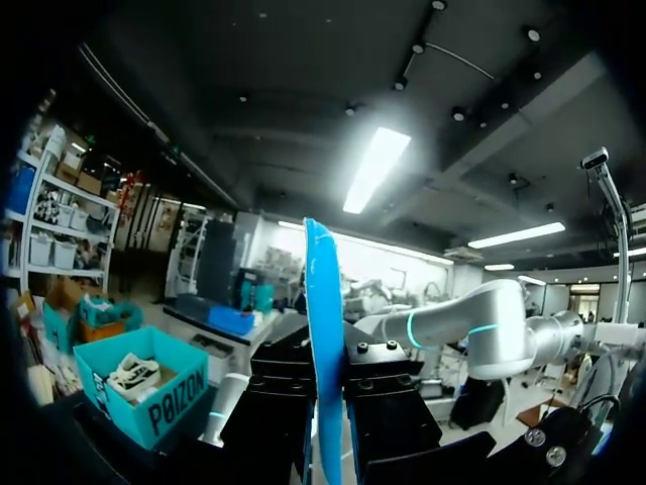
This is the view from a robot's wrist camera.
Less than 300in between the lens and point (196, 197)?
Yes

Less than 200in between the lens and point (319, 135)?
Yes

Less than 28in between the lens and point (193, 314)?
No

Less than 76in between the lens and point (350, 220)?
No

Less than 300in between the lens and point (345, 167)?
Yes

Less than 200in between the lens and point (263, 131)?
Yes

